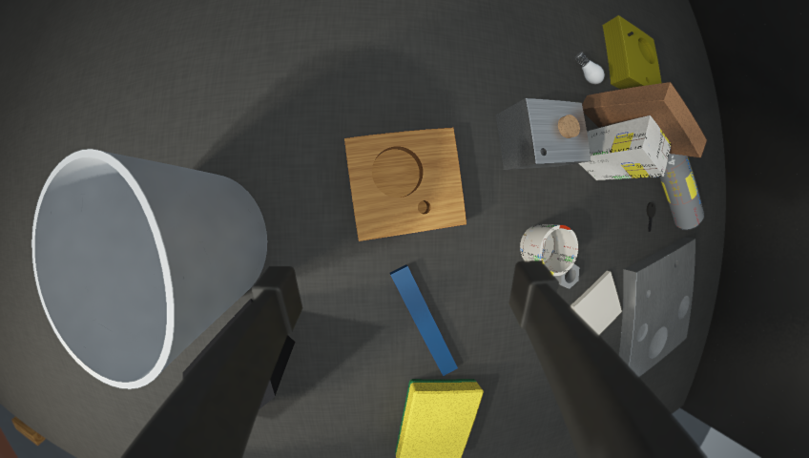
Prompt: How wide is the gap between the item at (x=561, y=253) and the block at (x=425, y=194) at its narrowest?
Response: Roughly 0.068 m.

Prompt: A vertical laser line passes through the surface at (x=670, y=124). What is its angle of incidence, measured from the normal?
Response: Roughly 78 deg.

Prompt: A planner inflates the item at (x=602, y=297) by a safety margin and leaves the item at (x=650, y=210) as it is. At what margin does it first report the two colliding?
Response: Roughly 0.100 m.

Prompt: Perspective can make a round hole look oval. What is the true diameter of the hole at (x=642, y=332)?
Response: Roughly 0.027 m.

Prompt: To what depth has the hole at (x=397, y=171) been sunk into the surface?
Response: Roughly 0.014 m.

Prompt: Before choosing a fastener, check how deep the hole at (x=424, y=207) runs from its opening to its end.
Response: Roughly 0.014 m.

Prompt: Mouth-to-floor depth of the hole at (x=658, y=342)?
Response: Roughly 0.011 m.

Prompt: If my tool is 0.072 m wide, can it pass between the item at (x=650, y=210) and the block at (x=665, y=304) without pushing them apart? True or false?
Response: False.

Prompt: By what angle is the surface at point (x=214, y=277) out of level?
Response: Roughly 90 deg.

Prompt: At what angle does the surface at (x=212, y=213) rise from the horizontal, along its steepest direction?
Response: Roughly 90 deg.

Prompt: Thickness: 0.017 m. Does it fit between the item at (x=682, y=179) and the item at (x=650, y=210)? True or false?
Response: True.

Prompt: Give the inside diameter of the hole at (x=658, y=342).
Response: Roughly 0.053 m.

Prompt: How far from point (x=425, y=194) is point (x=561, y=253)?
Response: Roughly 0.154 m.

